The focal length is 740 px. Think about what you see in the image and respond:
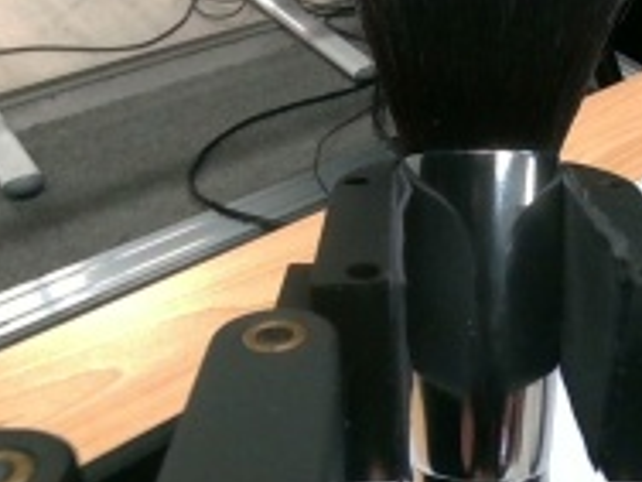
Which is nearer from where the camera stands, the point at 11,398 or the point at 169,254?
the point at 11,398

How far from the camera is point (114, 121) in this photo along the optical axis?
5.410 ft

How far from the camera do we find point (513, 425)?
0.325 feet

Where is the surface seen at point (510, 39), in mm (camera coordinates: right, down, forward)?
(25, -26, 95)

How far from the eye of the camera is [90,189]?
4.850ft

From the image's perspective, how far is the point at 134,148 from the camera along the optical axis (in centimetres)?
157.9

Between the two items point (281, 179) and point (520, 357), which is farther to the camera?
point (281, 179)

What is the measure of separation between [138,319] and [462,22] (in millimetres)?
312

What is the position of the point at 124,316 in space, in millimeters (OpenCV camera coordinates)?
(-95, 38, 382)

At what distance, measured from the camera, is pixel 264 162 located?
1.567 metres

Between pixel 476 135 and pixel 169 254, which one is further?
pixel 169 254

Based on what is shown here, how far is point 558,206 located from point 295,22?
6.233ft

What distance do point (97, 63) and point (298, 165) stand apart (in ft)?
1.889

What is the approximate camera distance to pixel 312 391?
70 mm

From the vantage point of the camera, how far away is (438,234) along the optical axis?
0.100m

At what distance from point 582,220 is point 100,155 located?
1.541m

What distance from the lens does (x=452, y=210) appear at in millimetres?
99
